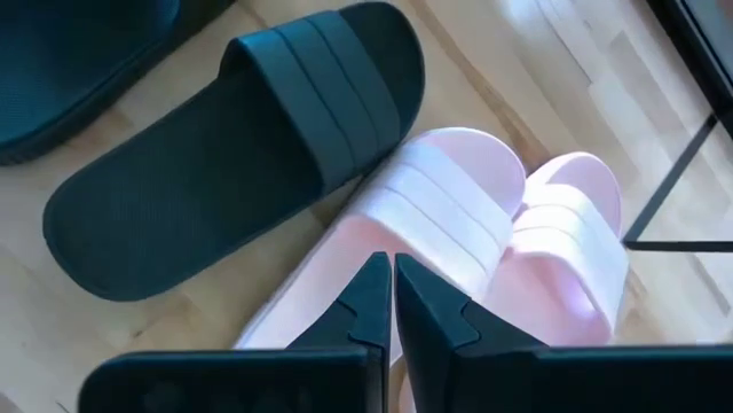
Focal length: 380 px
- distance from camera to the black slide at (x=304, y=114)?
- 7.6 inches.
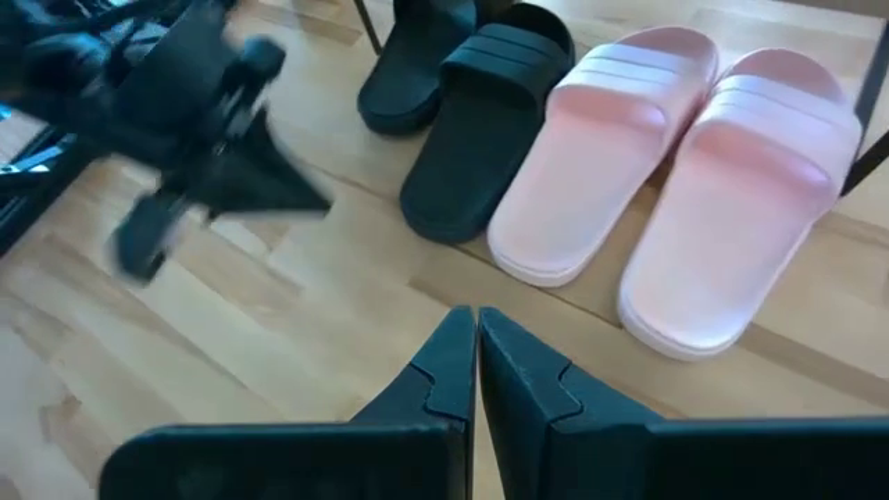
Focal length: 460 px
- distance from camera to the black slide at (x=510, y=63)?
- 14.8 inches.
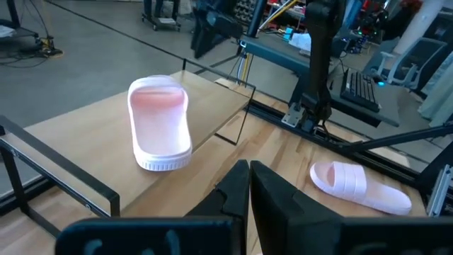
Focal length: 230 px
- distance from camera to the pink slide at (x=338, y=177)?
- 21.9 inches.
